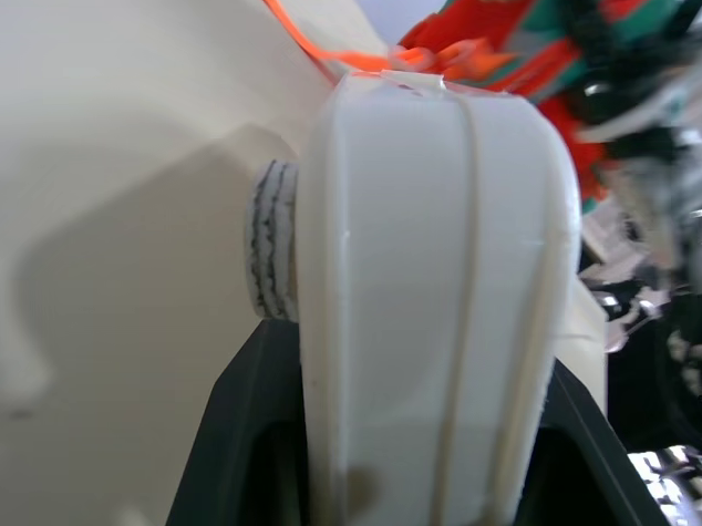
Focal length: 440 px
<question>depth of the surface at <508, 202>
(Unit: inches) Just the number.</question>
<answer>2.2</answer>
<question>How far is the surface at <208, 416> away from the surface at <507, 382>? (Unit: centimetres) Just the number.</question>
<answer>4.2</answer>
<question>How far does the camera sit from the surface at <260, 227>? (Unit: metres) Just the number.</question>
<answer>0.060</answer>
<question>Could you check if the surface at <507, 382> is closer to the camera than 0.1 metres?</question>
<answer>yes</answer>
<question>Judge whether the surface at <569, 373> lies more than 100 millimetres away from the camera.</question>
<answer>no</answer>
